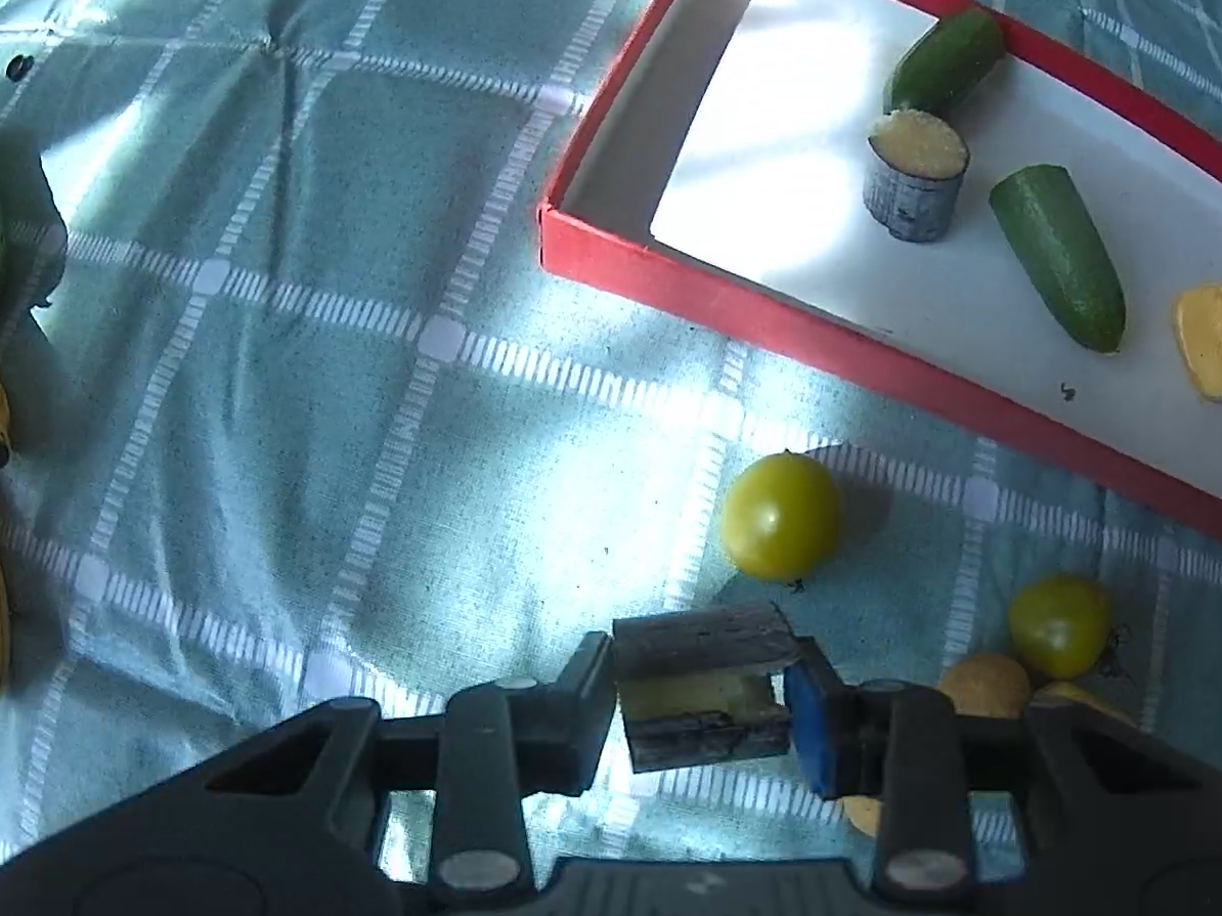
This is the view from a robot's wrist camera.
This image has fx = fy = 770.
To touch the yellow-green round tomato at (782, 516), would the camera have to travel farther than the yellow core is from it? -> Yes.
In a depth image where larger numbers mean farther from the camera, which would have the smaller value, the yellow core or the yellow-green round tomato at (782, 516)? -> The yellow core.
